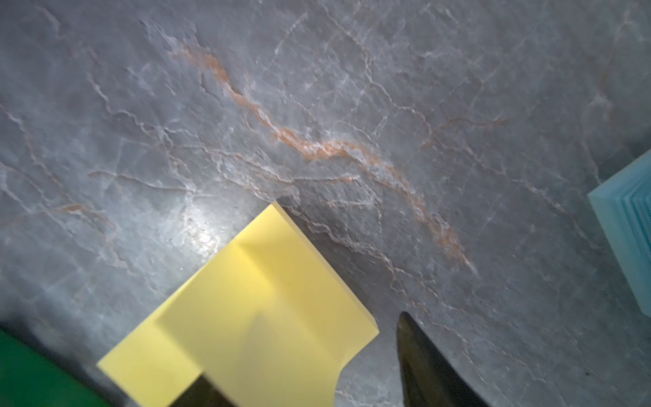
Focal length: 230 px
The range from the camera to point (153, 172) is 10.4 cm.
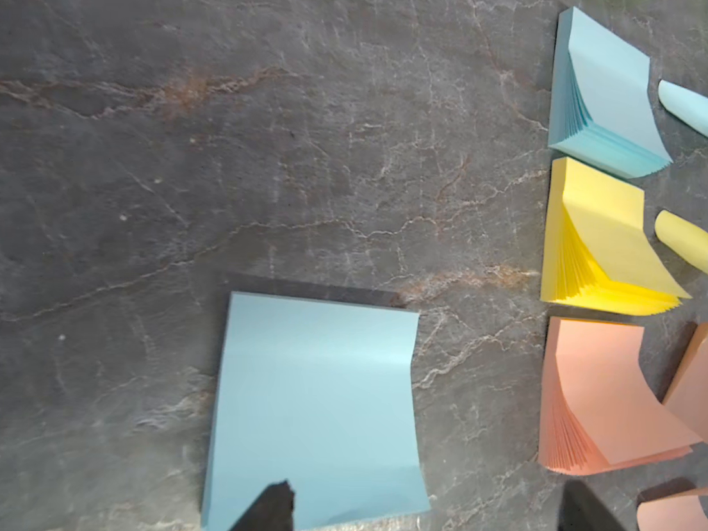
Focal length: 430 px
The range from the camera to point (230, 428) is 16.4 cm.
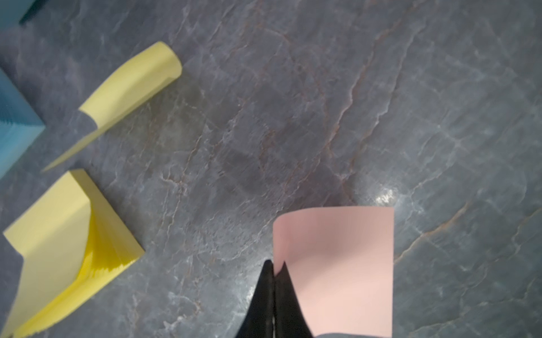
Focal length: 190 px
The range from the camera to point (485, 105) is 11.2 cm.
